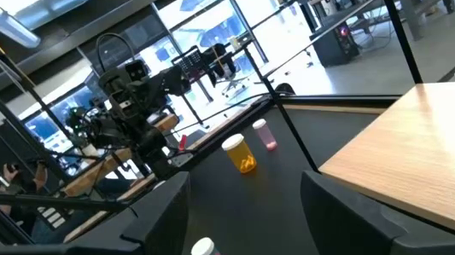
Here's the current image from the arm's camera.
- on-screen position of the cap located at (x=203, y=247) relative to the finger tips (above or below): below
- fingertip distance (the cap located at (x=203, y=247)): 22.6 cm
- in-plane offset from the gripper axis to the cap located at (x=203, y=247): left: 3.5 cm / down: 16.5 cm
